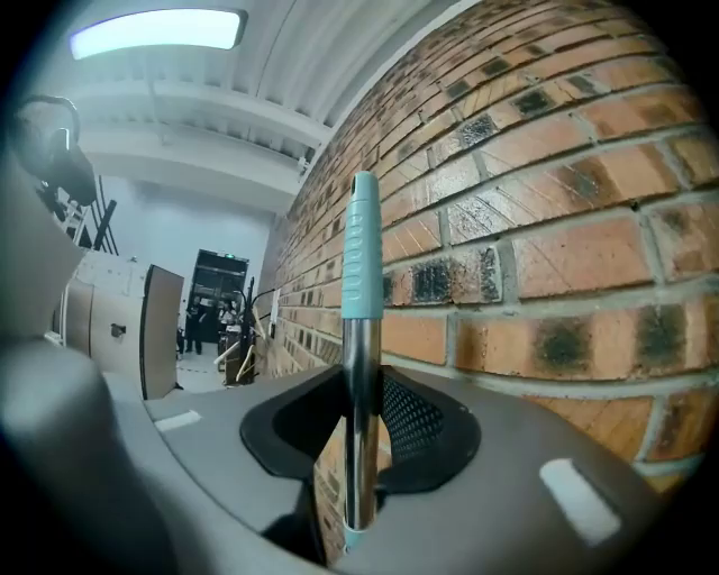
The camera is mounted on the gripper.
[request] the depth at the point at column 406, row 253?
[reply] 217 mm from the camera.
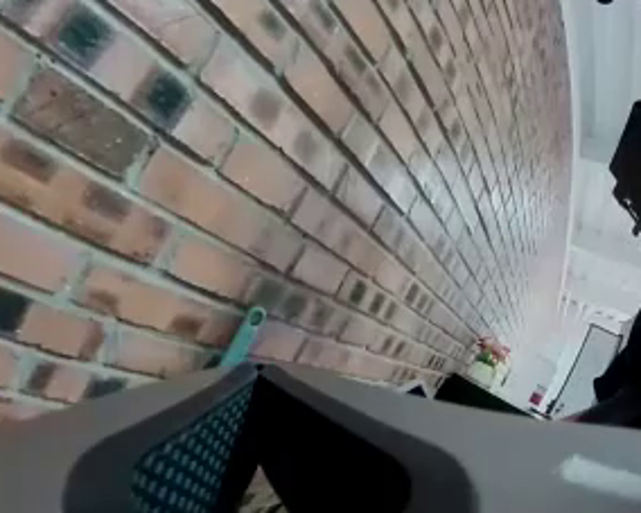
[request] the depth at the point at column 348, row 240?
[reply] 524 mm from the camera.
